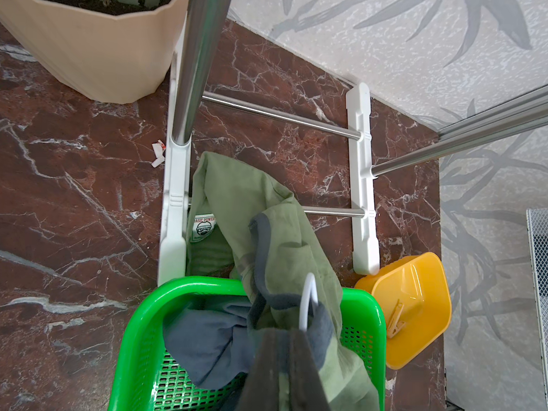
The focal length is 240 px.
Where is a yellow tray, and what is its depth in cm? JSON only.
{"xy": [408, 287], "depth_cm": 57.6}
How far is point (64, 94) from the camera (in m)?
0.316
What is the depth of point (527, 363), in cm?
53.5
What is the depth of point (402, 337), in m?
0.515
